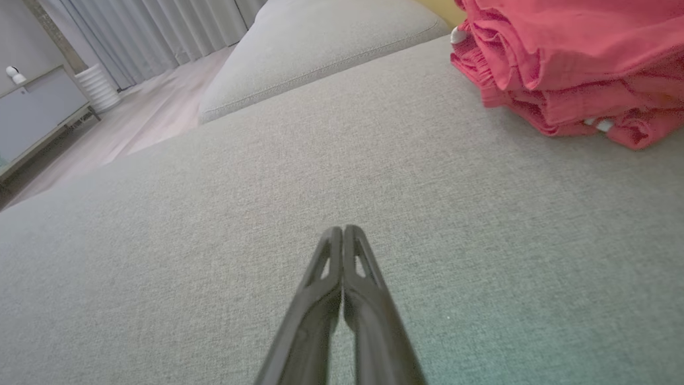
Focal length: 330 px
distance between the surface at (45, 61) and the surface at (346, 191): 380.9 cm.
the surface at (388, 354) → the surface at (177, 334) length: 16.6 cm.
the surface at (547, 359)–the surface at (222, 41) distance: 411.8 cm.
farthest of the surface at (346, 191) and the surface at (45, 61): The surface at (45, 61).
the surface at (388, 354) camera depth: 6.0 cm.
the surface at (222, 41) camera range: 360.4 cm.
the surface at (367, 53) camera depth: 63.1 cm.
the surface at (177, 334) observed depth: 18.0 cm.
